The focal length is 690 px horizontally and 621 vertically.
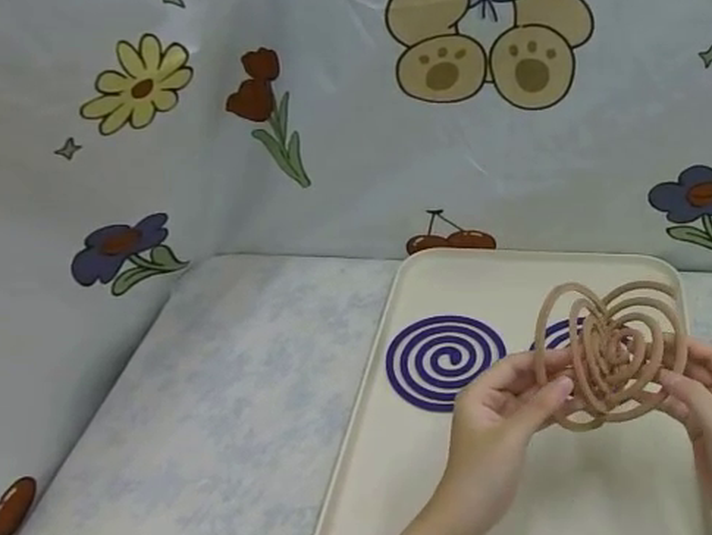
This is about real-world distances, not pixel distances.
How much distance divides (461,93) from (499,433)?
0.339 metres

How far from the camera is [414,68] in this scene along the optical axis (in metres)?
0.591

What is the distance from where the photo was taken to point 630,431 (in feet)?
1.831

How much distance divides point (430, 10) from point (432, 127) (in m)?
0.134

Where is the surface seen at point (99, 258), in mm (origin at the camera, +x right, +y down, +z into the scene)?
(-219, -10, 697)

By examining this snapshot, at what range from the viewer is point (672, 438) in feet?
1.790

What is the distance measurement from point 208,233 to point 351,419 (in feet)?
0.970

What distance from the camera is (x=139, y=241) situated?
2.334 feet

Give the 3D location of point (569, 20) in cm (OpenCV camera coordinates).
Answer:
(16.8, -22.2, 52.9)

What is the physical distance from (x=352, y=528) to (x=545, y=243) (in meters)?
0.361

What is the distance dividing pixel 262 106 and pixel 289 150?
0.175 feet

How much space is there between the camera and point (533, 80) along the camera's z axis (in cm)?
57.8

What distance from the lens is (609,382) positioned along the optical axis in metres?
0.454

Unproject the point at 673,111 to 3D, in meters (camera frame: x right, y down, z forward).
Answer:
(0.267, -0.150, 0.544)

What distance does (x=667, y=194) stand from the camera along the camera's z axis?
62.3 cm

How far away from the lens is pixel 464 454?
1.431ft

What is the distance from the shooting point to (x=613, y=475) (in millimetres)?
538
